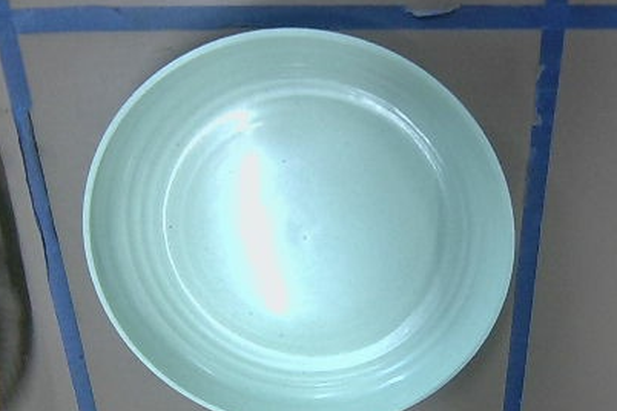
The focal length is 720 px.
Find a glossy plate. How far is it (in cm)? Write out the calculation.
Pixel: (300, 220)
Opposite edges: (85, 230), (513, 230)
Span in the image = 513 - 85 = 428 px
True span ≈ 19.2 cm
Distance = focal length × true span / span in the image = 720 × 19.2 / 428 = 32.3 cm
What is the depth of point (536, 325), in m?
0.37
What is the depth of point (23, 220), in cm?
34.7
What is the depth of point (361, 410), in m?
0.37
